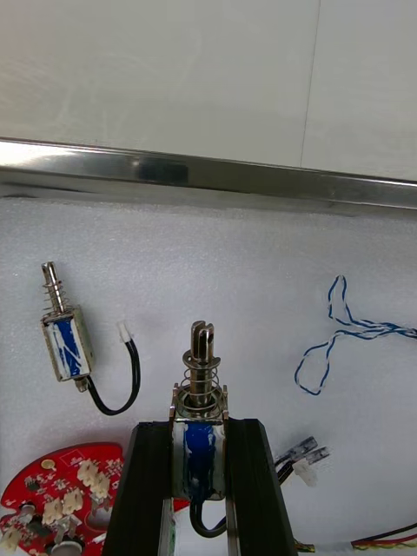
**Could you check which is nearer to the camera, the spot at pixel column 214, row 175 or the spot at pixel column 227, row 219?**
The spot at pixel column 214, row 175.

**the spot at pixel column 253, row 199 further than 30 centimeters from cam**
No.

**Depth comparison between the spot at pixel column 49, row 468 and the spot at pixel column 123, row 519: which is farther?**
The spot at pixel column 49, row 468.

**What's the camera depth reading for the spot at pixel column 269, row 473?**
Roughly 8.1 centimeters.

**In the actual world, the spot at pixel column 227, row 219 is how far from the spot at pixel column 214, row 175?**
Roughly 3.3 centimeters.

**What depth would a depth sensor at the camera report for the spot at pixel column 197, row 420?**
Roughly 9.5 centimeters.

